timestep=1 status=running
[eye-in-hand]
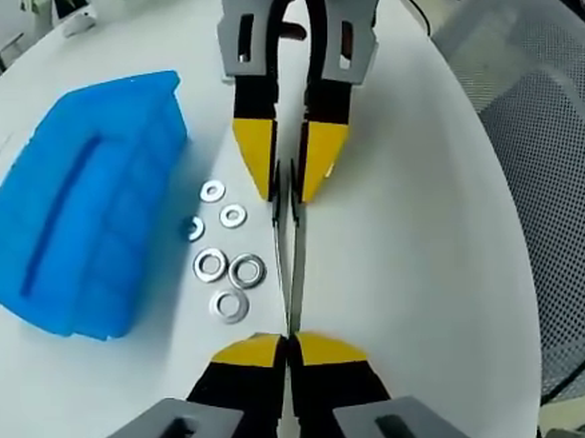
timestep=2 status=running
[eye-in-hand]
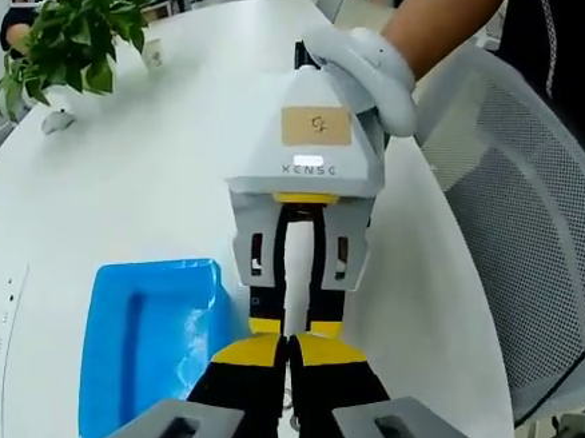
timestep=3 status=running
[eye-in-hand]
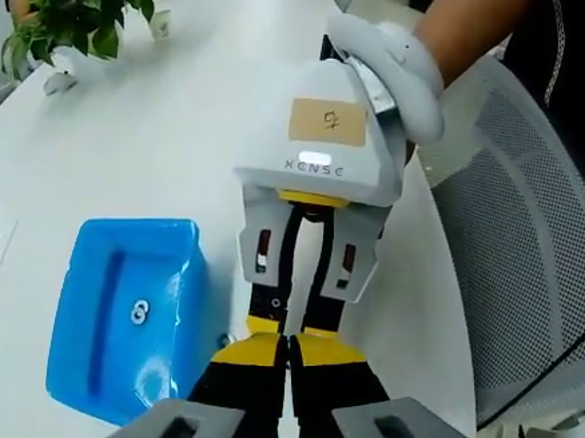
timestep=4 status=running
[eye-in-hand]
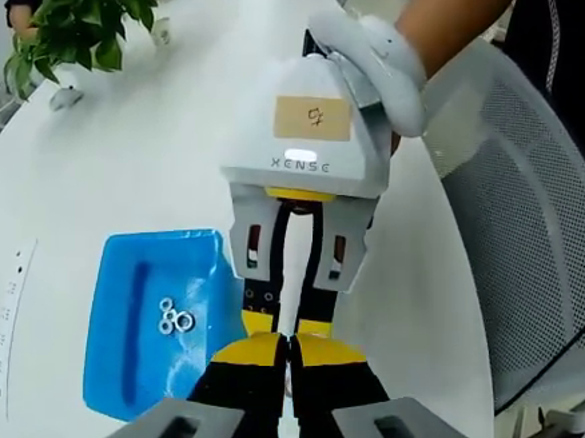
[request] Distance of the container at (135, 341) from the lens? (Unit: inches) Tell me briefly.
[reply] The container at (135, 341) sits about 8.9in away.
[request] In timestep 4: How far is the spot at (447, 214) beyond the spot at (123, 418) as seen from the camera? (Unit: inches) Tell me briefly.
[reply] 5.7in farther.
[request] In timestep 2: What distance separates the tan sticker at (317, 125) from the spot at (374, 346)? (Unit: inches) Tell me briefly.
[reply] Estimated: 7.5in.
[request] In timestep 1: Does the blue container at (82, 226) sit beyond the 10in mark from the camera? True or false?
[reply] false
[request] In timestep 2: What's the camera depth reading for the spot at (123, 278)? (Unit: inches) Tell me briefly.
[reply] Around 8.7in.
